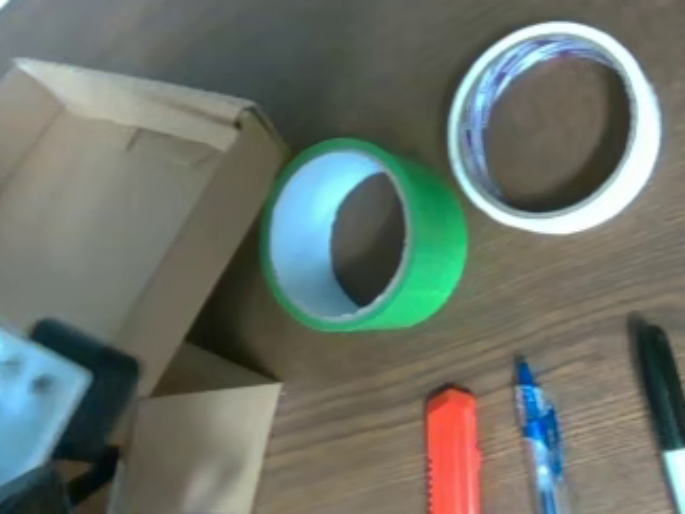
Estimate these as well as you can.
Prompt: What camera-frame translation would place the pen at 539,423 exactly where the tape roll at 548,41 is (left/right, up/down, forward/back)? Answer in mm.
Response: right by 4 / up by 172 / forward by 2

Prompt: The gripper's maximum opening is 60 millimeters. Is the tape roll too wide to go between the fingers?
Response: yes

